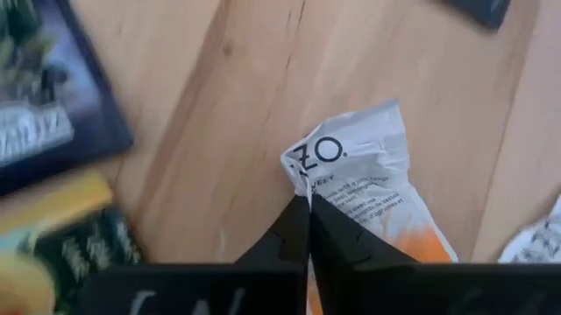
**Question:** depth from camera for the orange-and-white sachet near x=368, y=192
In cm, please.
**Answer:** 10.9 cm.

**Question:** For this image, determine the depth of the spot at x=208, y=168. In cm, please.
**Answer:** 10.5 cm.

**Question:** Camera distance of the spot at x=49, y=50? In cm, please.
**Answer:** 9.6 cm.

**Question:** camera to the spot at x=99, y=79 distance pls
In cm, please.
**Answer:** 9.8 cm.

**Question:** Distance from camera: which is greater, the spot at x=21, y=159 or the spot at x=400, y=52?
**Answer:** The spot at x=400, y=52.

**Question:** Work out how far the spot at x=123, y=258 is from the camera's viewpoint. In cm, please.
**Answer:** 9.5 cm.

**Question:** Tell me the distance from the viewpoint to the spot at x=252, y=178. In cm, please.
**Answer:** 10.8 cm.

